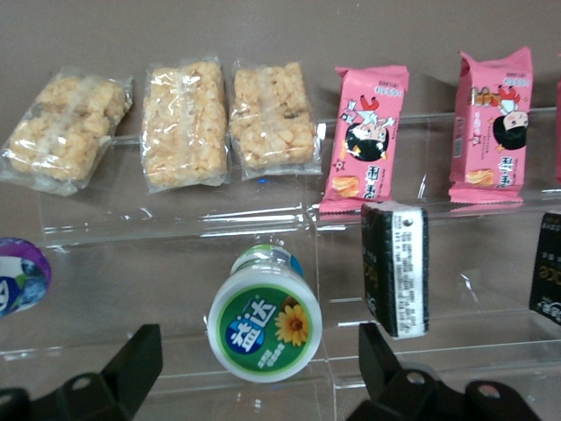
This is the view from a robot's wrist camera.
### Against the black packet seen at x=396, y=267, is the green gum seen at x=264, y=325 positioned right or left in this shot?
left

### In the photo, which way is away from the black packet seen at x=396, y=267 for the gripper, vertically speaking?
down

